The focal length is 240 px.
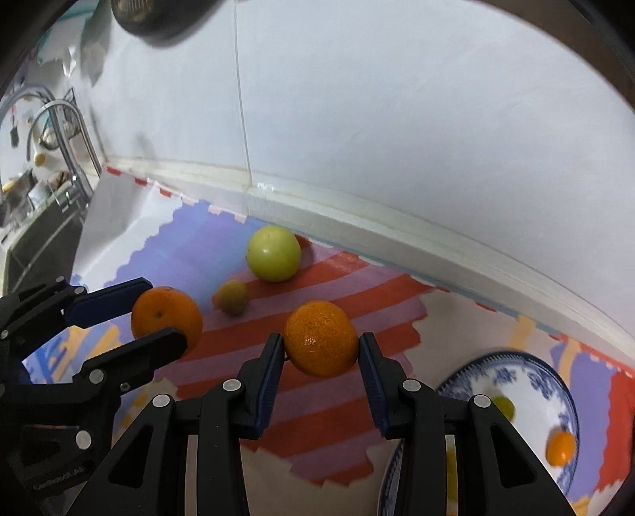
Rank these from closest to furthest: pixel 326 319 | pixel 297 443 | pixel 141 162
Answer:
pixel 326 319
pixel 297 443
pixel 141 162

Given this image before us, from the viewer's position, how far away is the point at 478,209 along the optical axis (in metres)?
0.157

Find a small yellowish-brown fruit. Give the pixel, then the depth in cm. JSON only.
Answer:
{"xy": [231, 296], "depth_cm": 18.4}

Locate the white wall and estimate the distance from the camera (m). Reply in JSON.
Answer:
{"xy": [397, 119], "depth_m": 0.140}

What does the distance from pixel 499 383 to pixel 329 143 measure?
0.797 ft

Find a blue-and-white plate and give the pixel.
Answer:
[555,381]

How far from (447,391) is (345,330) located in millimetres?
104

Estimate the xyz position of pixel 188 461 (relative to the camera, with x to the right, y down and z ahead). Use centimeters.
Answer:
(-9.5, 13.5, 11.6)

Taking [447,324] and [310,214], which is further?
[310,214]

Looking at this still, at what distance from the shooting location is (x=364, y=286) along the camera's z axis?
8.44 inches

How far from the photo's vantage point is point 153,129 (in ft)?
0.795

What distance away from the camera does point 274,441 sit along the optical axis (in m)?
0.135

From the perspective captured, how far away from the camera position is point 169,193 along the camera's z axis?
11.38 inches

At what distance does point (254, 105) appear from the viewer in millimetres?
174

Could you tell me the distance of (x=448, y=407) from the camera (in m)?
0.068

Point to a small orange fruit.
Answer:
(560, 448)

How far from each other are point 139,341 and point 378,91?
0.641 ft

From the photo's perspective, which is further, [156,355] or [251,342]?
[251,342]

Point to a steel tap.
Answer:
(62,140)

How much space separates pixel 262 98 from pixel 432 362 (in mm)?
261

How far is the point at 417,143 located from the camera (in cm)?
14.6

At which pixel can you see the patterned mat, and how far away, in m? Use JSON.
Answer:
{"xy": [317, 405], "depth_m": 0.153}

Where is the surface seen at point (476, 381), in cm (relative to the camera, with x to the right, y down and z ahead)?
(12.1, 8.4, 14.9)
